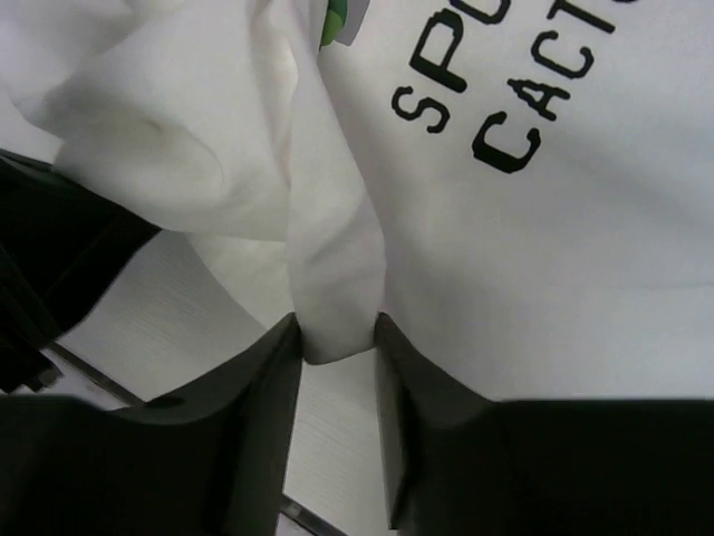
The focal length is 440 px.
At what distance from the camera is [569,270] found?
163 mm

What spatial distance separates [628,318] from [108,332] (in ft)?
0.937

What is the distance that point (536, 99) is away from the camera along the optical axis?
0.472 feet

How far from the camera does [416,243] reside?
0.179 metres

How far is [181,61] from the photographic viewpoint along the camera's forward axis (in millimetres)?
137

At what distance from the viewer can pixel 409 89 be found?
15.7 centimetres

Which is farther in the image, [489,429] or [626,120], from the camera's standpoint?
[626,120]

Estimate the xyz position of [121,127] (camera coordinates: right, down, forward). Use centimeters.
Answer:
(-8.7, -5.4, 16.0)

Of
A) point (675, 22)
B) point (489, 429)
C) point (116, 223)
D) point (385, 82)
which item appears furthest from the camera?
point (116, 223)

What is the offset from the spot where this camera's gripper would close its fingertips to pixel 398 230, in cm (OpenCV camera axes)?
(2.3, -3.5, 3.0)

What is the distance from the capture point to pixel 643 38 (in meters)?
0.128

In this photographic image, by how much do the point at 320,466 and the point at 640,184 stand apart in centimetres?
21.6

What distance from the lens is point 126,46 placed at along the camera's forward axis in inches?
5.63

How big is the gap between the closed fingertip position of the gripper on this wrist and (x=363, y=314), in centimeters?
0.9

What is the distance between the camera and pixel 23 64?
0.192 metres

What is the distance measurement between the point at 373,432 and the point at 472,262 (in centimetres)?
11.2

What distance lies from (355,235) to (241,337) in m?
0.124

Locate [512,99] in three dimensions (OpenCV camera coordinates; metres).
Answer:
(0.052, -0.059, 0.146)

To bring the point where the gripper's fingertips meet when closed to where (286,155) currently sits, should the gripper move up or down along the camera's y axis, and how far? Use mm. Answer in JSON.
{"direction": "up", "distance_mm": 55}

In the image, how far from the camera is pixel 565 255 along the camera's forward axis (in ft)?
0.529

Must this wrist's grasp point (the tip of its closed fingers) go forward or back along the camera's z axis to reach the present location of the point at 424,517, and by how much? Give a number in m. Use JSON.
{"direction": "back", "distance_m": 0.087}

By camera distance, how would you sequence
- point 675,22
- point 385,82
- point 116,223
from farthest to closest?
point 116,223
point 385,82
point 675,22

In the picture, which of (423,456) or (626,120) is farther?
(626,120)

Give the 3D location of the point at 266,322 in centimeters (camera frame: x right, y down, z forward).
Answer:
(-4.6, 2.4, 21.9)

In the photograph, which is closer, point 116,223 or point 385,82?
point 385,82

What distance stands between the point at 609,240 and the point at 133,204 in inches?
7.03

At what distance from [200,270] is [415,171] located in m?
0.126
